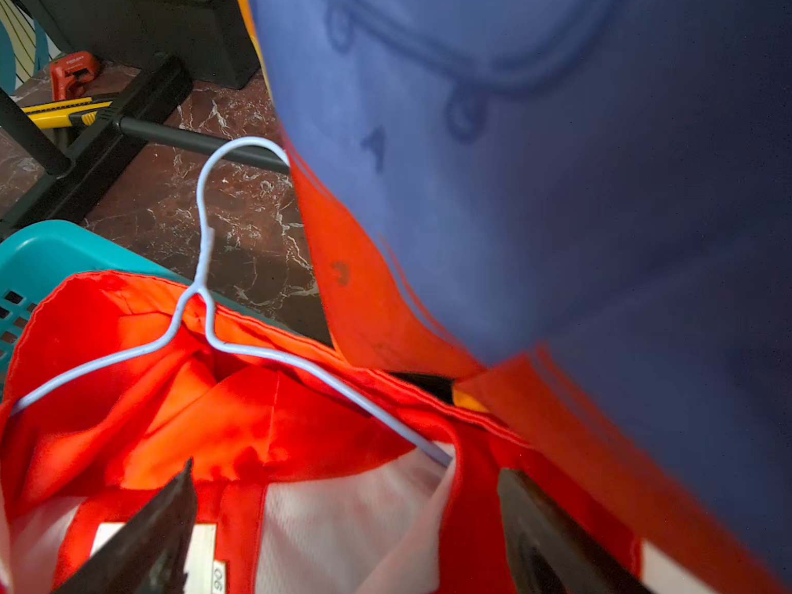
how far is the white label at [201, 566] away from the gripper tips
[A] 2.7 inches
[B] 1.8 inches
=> [A] 2.7 inches
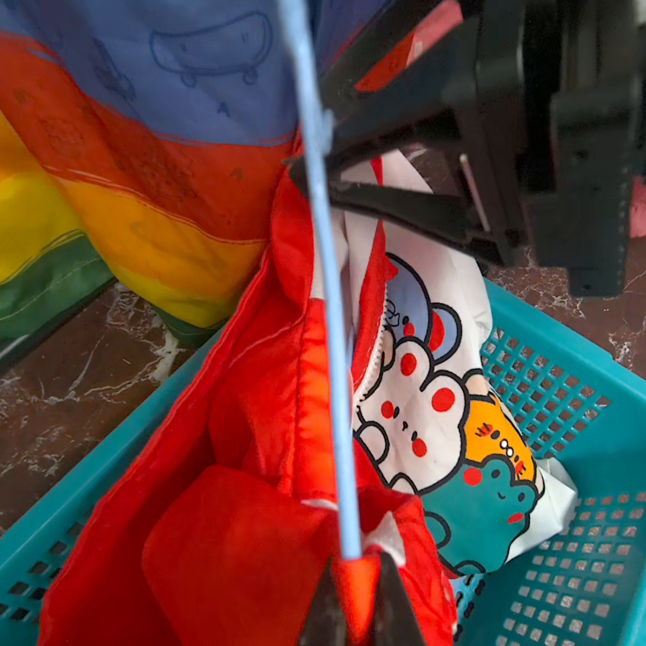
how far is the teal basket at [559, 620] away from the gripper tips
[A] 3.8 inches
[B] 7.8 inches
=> [B] 7.8 inches
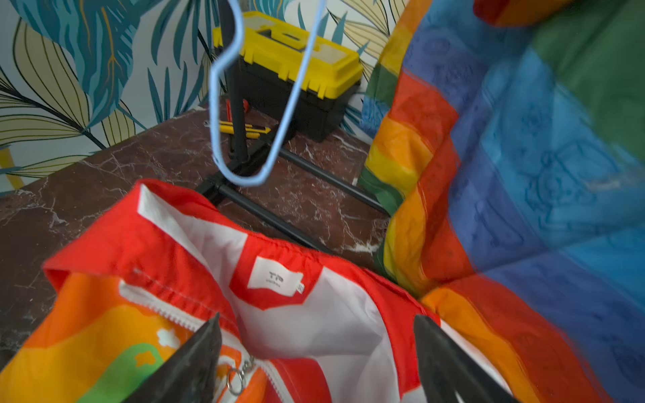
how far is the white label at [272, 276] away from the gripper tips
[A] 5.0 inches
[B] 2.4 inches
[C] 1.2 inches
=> [A] 5.0 inches
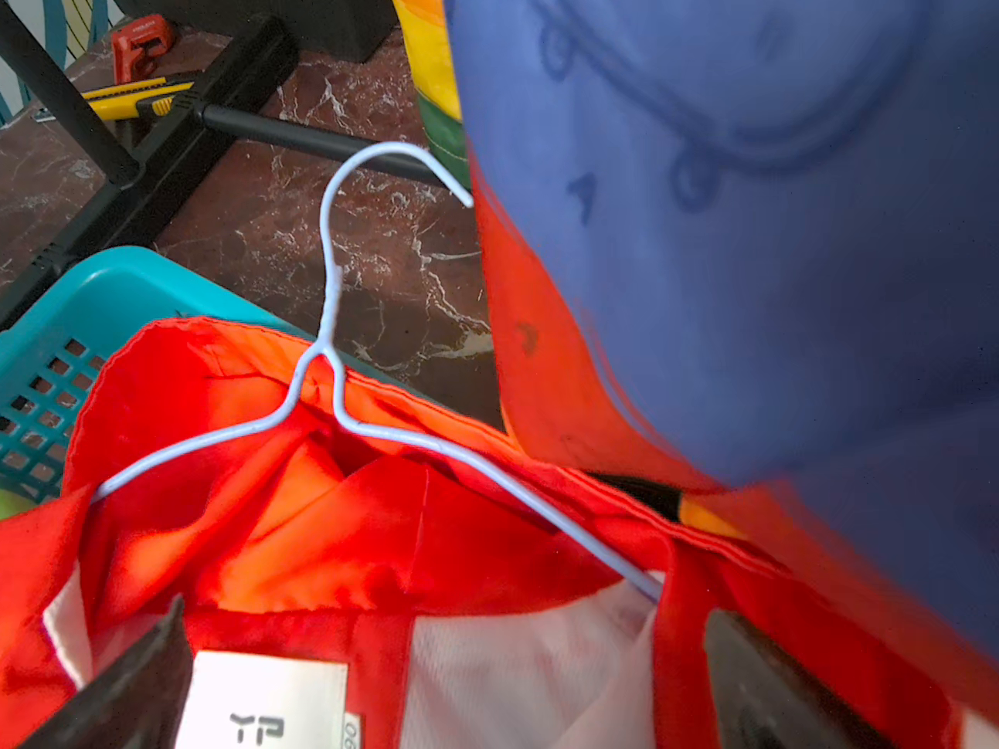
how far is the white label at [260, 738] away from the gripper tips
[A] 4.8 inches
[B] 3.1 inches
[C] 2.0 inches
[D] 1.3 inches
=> [B] 3.1 inches
